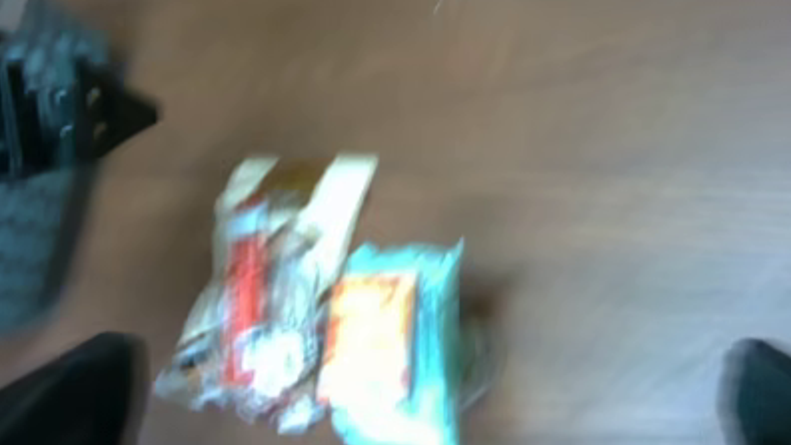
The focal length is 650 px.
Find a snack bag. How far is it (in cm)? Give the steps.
Location: (392, 362)
Edges: (324, 361), (460, 361)
Apparent size = 460 − 324 = 136 px
Real size ≈ 8.6 cm
Depth = focal length × real size ÷ apparent size = 650 × 8.6 ÷ 136 = 41.1 cm
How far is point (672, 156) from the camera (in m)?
0.478
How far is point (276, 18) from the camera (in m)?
0.716
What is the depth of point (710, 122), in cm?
47.5
